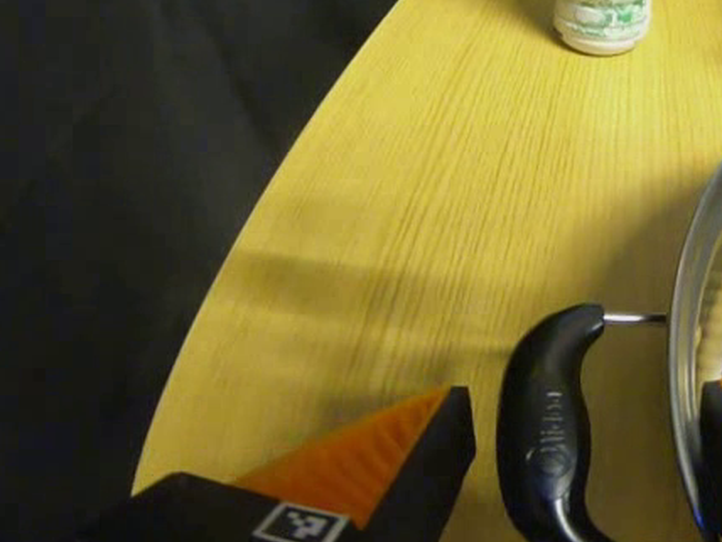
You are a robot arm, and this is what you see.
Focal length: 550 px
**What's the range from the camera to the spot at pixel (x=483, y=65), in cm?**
29.0 centimetres.

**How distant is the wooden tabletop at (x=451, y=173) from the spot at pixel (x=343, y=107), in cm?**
8.4 centimetres.

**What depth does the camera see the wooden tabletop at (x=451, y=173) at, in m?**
0.247 metres.

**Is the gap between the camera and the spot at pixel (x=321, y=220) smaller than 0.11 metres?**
No.

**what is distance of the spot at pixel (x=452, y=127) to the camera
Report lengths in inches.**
10.4 inches.

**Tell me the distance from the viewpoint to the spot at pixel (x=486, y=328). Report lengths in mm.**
200 millimetres.

